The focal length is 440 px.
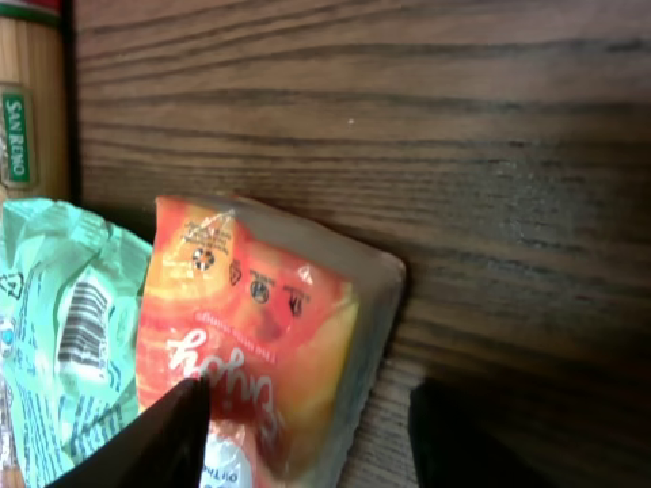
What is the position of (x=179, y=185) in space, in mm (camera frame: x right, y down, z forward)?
(-43, -18, 130)

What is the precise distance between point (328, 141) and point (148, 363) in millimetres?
66

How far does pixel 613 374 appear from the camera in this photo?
3.11 inches

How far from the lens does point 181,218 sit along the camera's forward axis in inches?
3.65

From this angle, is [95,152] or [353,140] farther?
[95,152]

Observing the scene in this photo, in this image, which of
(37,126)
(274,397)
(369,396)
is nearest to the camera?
(274,397)

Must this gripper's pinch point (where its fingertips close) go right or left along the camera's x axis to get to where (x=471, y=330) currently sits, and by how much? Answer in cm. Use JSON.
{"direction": "right", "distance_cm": 3.3}

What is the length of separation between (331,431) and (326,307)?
2.8cm

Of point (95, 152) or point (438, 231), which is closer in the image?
point (438, 231)

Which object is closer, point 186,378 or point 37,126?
point 186,378

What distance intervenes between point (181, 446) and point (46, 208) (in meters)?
0.095

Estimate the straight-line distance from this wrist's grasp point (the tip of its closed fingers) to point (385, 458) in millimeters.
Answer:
28

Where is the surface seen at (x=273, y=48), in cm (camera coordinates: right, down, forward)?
(-1.3, -4.7, 10.4)

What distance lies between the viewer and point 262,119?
0.110m

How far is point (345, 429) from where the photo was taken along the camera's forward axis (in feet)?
0.309

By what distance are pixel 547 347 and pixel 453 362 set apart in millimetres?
19

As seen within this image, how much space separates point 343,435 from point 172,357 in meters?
0.041

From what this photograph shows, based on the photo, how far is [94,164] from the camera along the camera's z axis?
15.1cm

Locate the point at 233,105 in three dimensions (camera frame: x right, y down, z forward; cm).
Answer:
(-2.4, -3.6, 11.4)

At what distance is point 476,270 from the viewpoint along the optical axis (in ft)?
0.291

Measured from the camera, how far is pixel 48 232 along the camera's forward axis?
0.421 feet

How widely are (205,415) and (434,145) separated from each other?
74mm

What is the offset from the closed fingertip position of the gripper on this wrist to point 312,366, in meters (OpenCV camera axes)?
(0.001, -0.012, -0.013)

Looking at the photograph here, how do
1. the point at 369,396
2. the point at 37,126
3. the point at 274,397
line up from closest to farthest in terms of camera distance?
the point at 274,397
the point at 369,396
the point at 37,126

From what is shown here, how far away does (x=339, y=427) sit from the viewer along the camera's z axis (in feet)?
0.300

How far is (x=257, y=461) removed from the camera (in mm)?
91

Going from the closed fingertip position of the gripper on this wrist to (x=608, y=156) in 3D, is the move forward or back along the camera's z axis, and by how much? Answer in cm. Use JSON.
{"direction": "back", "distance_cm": 2.1}
